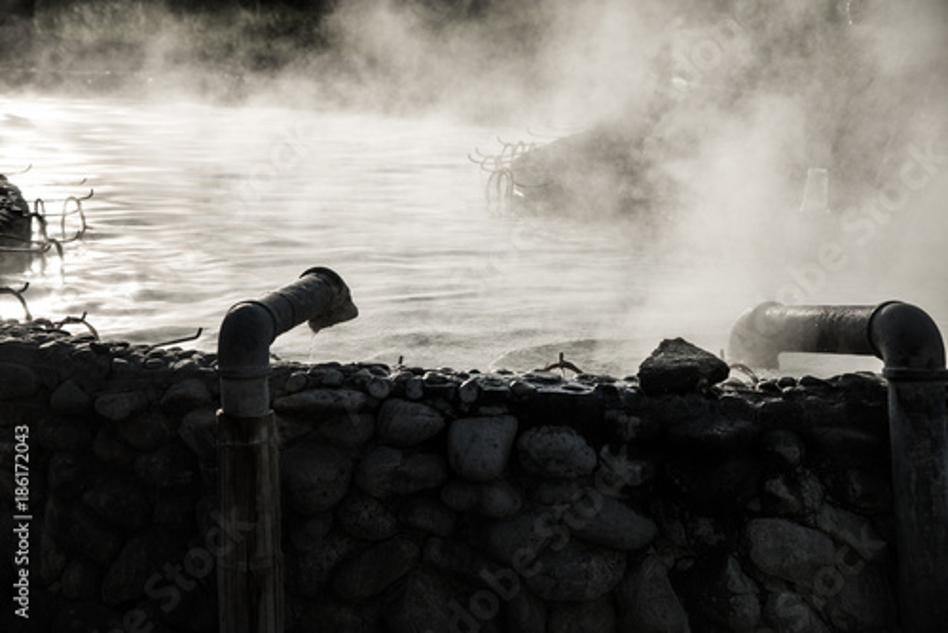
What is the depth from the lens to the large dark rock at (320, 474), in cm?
436.7
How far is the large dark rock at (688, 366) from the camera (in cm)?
444.5
